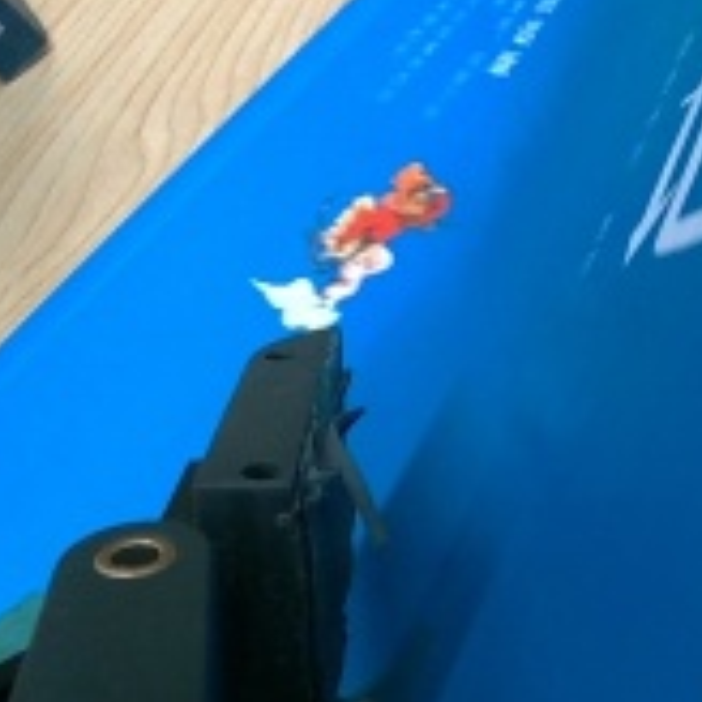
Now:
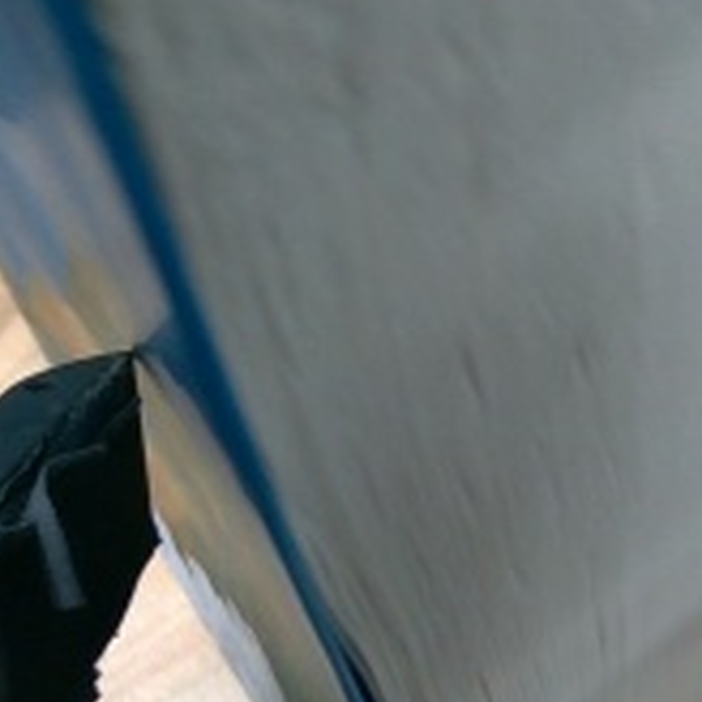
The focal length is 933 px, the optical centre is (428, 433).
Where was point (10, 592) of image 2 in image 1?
on the gripper
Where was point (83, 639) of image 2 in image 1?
on the gripper
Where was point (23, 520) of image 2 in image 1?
on the gripper
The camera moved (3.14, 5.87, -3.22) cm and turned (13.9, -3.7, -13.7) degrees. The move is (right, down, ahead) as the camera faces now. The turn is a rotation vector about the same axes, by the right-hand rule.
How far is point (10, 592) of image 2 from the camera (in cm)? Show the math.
In image 1: it moves with the camera, so can't triangulate
Depth ≈ 6.8 cm
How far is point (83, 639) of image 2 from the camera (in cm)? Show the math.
In image 1: it moves with the camera, so can't triangulate
Depth ≈ 7.9 cm
